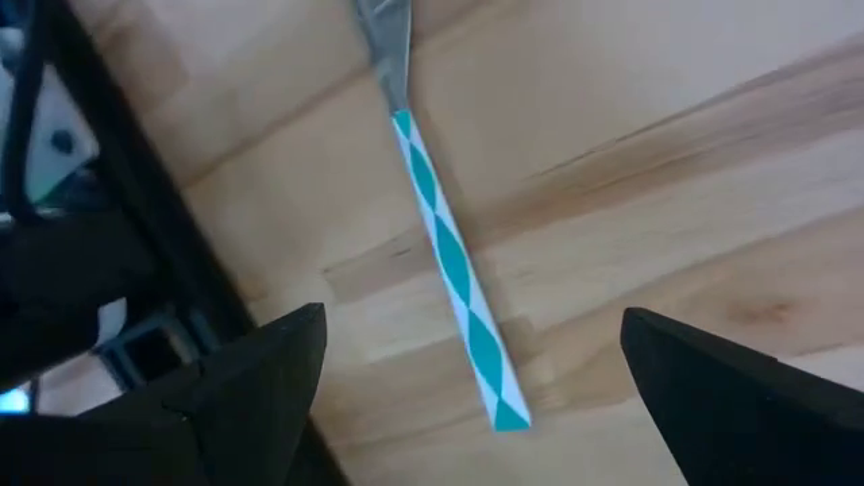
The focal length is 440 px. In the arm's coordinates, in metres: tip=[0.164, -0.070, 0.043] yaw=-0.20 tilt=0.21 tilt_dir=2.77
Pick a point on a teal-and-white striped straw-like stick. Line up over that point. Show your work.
Teal-and-white striped straw-like stick: pixel (454, 270)
Where the gripper would land: (492, 262)
Offset right in the image ~ -0.013 m
Offset up in the image ~ -0.003 m
Image right, in the arm's axes = (cos(yaw), sin(yaw)) = (cos(-0.20), sin(-0.20)) = (0.980, -0.199)
Image up, in the arm's axes = (-sin(yaw), cos(yaw)) = (0.199, 0.980)
Move = offset right * image right + offset up * image up = -0.013 * (0.980, -0.199) + (-0.003) * (0.199, 0.980) = (-0.013, 0.000) m
Target = tip + move = (0.164, -0.070) + (-0.013, 0.000) = (0.151, -0.070) m
Length of the move = sqrt((-0.013)**2 + 0.000**2) = 0.013 m
Lined up already (within 0.02 m)? 0.013 < 0.02, so yes
